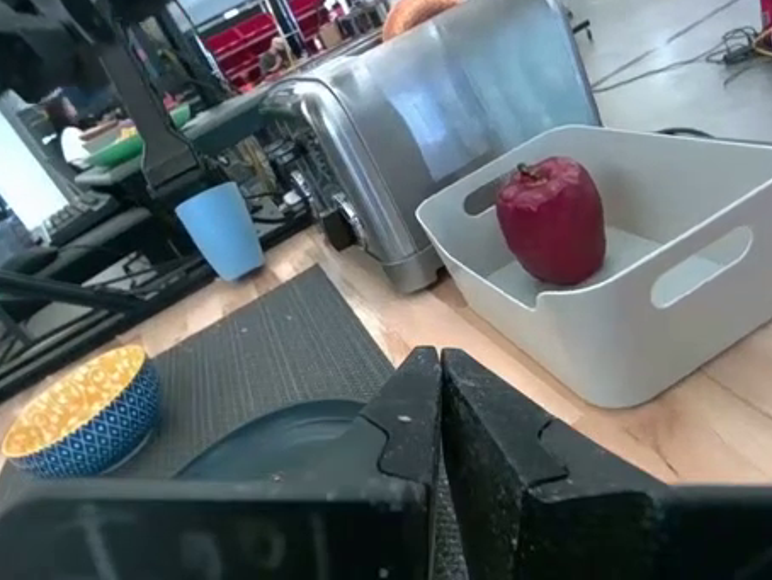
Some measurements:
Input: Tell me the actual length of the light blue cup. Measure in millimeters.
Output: approx. 111 mm
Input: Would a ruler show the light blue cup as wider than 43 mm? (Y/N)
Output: Y
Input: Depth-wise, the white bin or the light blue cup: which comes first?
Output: the white bin
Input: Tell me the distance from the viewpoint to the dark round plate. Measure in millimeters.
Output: approx. 343 mm
